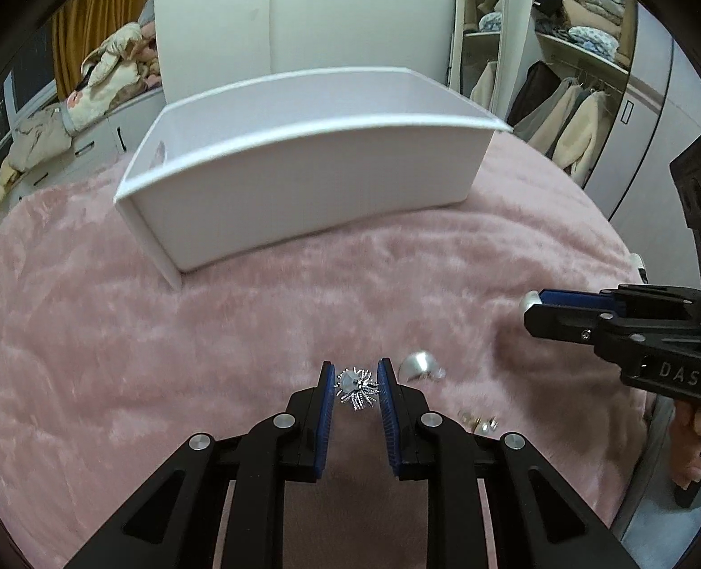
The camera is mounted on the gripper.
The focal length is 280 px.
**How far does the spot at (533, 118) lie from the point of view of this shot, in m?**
1.155 metres

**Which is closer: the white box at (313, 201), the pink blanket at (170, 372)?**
the pink blanket

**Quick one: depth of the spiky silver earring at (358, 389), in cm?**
11.6 centimetres

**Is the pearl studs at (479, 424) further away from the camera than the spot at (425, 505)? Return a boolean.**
true

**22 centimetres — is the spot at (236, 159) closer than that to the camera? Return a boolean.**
true

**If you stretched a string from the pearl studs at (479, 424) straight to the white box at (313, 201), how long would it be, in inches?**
7.2 inches

